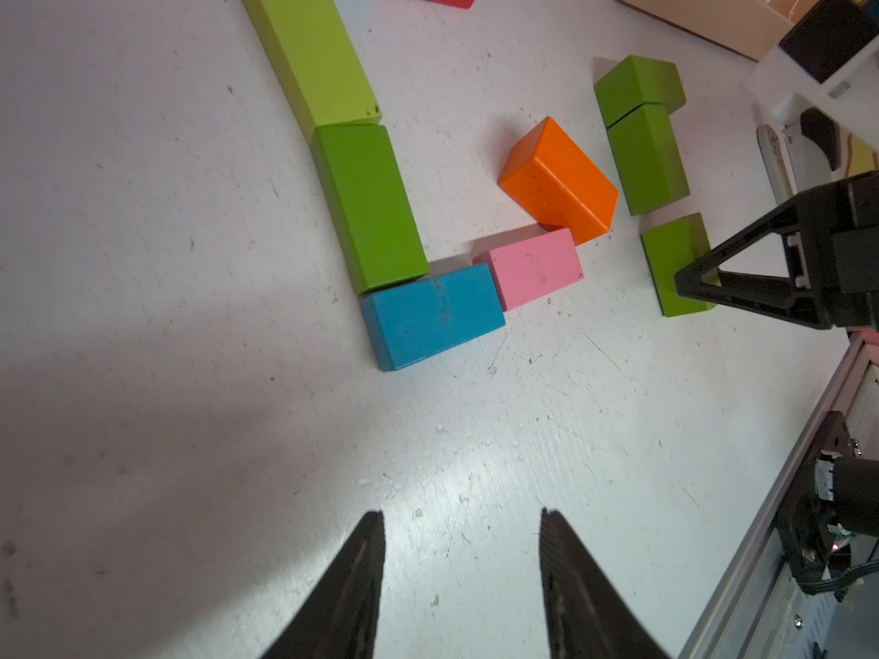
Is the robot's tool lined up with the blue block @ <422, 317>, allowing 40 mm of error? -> yep
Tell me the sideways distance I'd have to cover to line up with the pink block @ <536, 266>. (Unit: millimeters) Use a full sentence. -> With respect to the gripper tips, the lateral displacement of the pink block @ <536, 266> is 39 mm to the right.
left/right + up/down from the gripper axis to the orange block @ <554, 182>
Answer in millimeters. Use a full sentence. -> To center the orange block @ <554, 182> on the tool axis, the gripper moves 48 mm to the right and 64 mm up.
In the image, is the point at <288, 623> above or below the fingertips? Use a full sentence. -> In the image, the point at <288, 623> is below the fingertips.
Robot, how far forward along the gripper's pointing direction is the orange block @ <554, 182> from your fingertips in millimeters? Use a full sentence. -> Moving straight along its axis, the tool tip reaches the level of the orange block @ <554, 182> after 132 mm.
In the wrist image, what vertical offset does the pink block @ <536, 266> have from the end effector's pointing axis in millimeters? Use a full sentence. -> The end-effector-frame vertical offset from the gripper line to the pink block @ <536, 266> comes out to 28 mm up.
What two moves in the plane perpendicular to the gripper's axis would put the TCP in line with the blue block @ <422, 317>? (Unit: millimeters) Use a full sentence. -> The sideways and vertical offset from the gripper's axis to the blue block @ <422, 317> is 15 mm to the left and 23 mm up.
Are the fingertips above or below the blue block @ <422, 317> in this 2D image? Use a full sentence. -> The fingertips appear below the blue block @ <422, 317> in the 2D image.
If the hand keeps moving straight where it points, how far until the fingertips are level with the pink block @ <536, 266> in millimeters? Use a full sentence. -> Only counting the approach direction, the pink block @ <536, 266> is forward of the fingertip plane by 116 mm.
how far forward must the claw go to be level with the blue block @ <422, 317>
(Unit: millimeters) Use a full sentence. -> The remaining forward travel before the fingers are even with the blue block @ <422, 317> is 71 mm.
